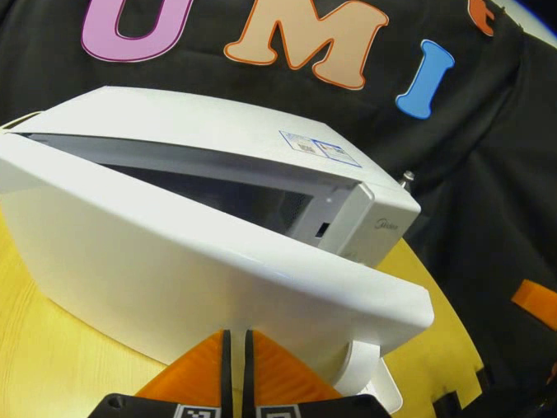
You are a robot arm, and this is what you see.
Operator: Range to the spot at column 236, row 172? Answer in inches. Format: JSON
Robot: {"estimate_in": 8.0}
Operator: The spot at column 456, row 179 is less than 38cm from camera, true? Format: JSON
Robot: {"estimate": false}
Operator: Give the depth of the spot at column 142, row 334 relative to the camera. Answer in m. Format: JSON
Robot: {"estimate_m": 0.181}
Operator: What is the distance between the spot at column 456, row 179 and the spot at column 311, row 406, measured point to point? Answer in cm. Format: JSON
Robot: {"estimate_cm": 97.7}
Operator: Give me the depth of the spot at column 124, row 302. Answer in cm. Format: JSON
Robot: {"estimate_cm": 15.1}
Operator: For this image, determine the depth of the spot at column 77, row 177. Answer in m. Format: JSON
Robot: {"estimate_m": 0.105}
